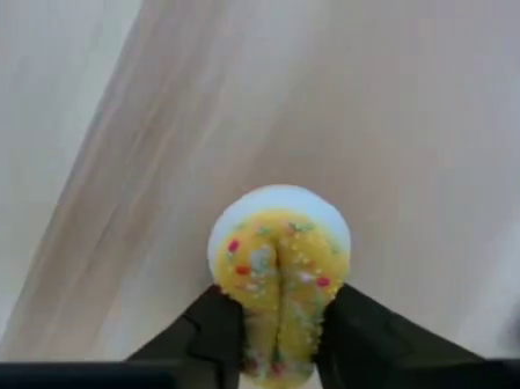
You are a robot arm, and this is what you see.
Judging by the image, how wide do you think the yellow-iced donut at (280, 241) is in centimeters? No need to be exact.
3 centimetres
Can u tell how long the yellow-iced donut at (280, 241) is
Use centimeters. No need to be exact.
4 centimetres
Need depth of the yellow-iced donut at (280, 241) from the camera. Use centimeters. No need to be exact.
8 centimetres
